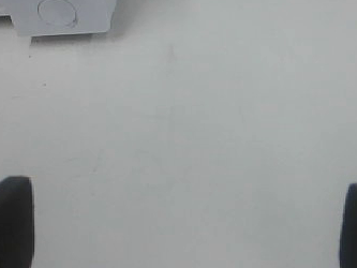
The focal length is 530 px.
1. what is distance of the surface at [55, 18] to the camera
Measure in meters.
0.500m
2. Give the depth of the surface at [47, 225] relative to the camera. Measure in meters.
0.411m
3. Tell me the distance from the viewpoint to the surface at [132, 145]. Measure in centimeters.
45.0cm
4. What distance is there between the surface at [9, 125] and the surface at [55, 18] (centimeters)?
10.9cm
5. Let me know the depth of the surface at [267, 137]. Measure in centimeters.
44.3cm
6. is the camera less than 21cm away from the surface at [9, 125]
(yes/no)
No
